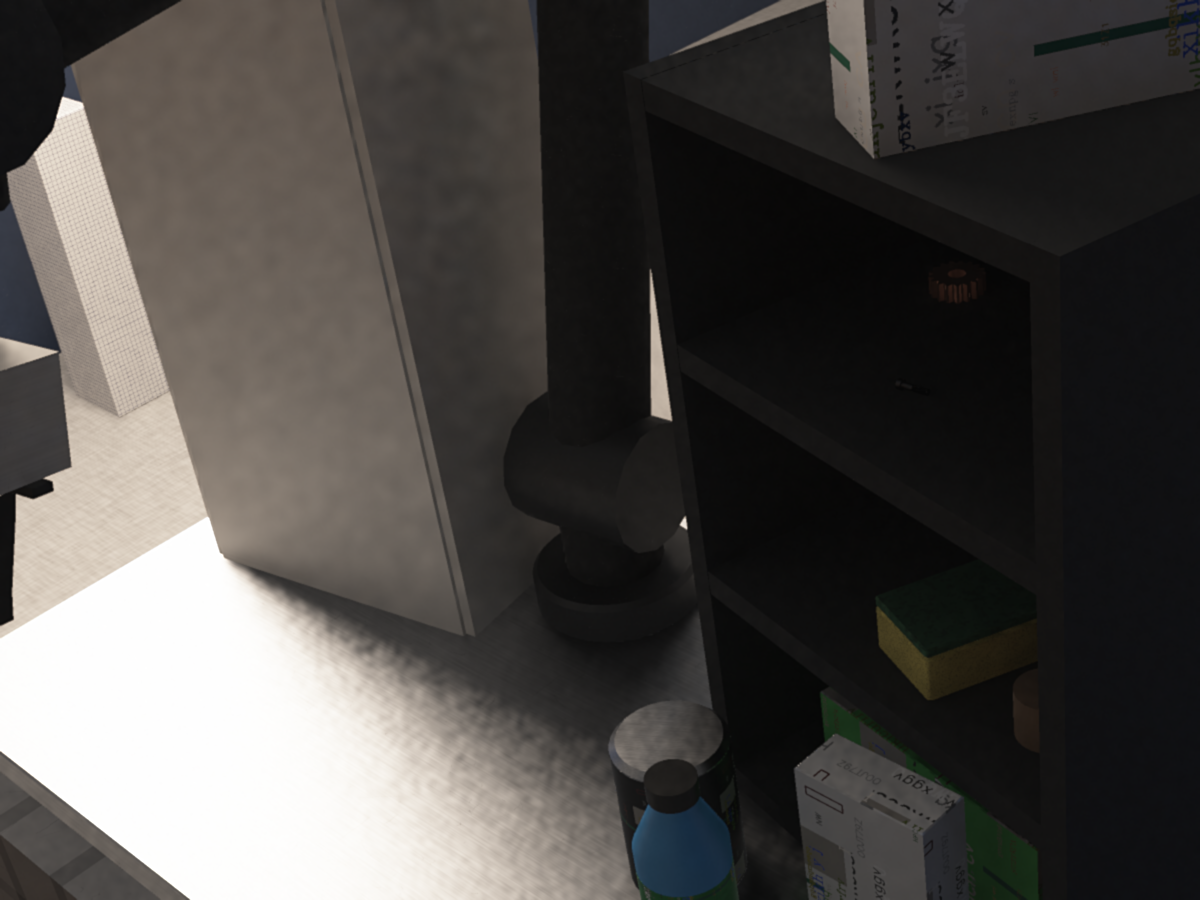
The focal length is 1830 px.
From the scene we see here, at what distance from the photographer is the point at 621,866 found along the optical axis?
116.9 cm

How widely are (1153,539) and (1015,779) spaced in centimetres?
16.9

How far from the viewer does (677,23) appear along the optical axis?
5.038 meters

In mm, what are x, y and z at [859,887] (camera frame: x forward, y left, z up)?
(993, -141, -237)

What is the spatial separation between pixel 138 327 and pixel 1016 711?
2.967 metres

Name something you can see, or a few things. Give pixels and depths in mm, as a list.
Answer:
- bottle (681, 840): 1001 mm

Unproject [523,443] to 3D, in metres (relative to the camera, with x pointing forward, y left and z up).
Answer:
(1.344, 0.056, 0.005)

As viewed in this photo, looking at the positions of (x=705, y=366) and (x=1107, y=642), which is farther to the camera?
(x=705, y=366)

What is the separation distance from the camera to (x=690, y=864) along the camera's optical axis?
1003 mm

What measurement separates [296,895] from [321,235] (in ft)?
1.448

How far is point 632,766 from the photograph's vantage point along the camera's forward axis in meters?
1.083

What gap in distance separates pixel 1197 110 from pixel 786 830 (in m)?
0.549

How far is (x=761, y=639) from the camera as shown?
1.175 metres

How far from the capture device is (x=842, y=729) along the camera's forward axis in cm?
111.3

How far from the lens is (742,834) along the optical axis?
44.63 inches

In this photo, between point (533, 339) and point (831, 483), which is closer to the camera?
point (831, 483)

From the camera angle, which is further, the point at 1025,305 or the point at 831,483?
the point at 831,483

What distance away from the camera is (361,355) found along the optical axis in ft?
4.261
